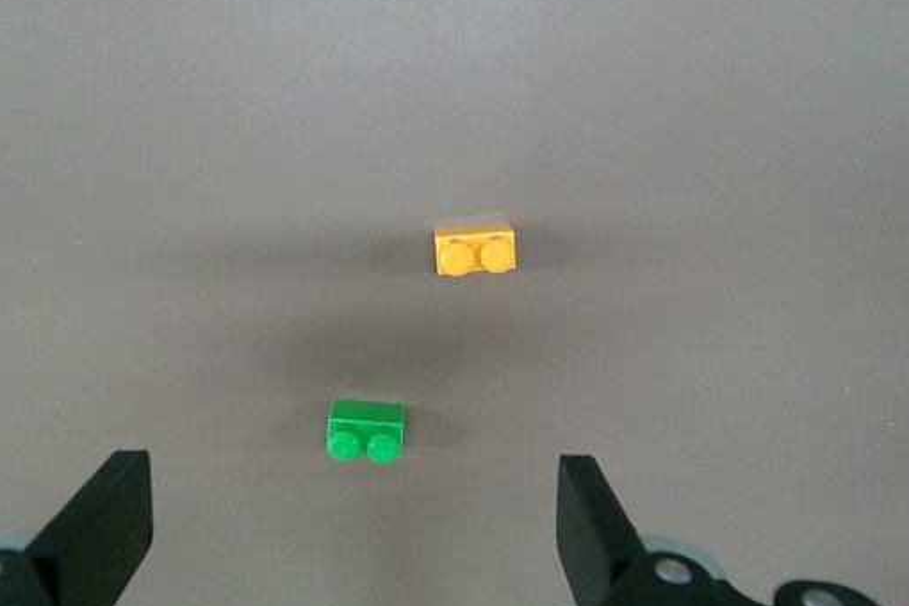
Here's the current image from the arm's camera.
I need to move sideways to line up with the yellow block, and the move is 2.3 inches right.
